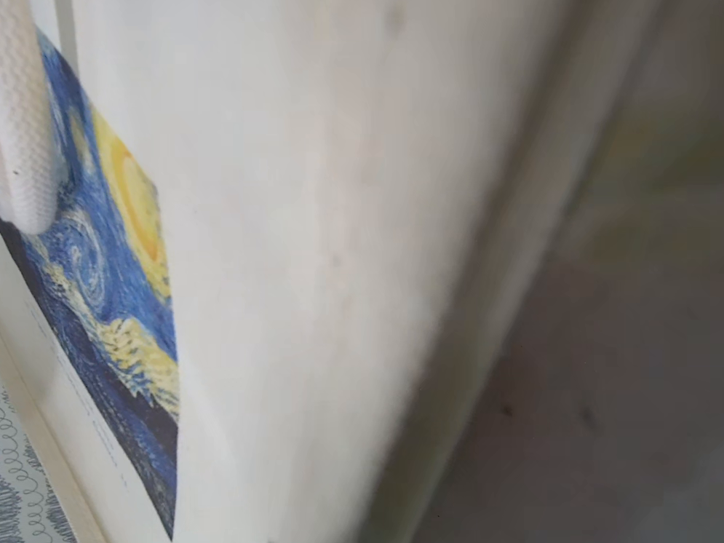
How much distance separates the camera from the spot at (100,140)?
From the lens, the spot at (100,140) is about 106 mm away.
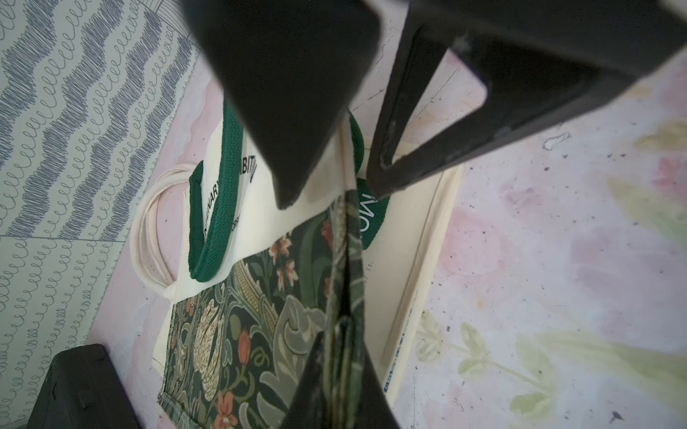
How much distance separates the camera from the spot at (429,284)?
From the lens, the spot at (429,284) is about 216 mm away.
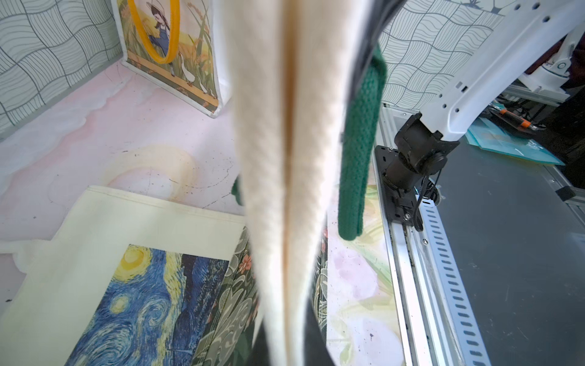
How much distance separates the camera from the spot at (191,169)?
From the lens, the spot at (191,169) is about 394 mm away.
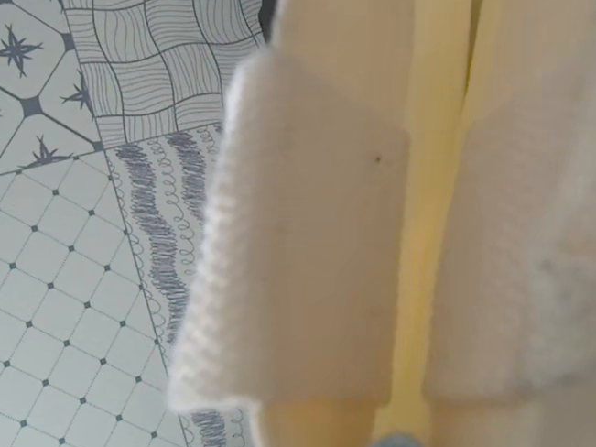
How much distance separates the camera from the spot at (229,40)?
From the lens, the spot at (229,40) is about 756 mm away.
